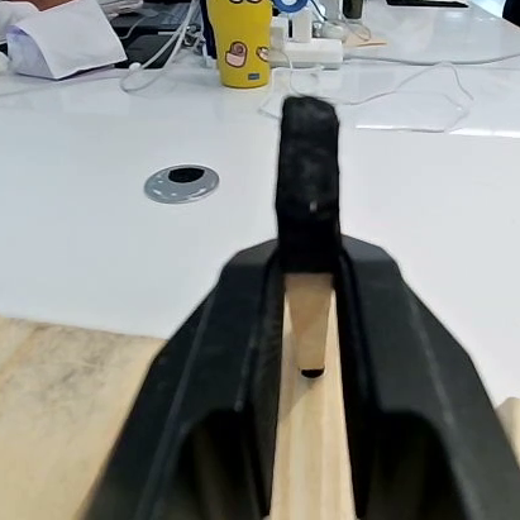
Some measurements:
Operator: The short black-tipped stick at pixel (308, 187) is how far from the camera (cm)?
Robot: 8.0 cm.
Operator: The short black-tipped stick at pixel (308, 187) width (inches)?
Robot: 0.5 in.
